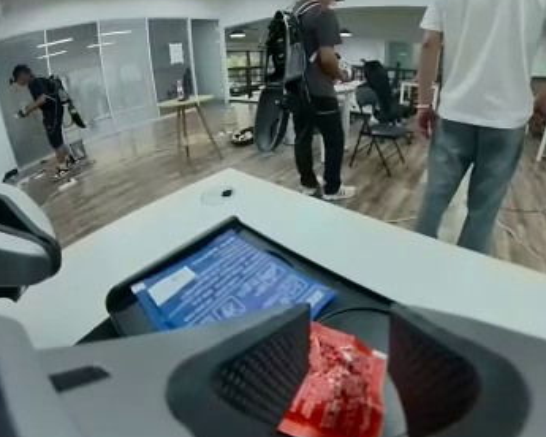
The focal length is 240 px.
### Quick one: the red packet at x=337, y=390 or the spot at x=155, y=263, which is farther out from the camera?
the spot at x=155, y=263

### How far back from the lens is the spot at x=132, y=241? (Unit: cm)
37.4cm

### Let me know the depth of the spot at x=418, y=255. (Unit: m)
0.257m

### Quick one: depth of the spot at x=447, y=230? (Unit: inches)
50.6in

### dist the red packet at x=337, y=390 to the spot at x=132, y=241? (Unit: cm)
36.7cm

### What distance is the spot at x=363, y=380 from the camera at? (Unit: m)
0.109m

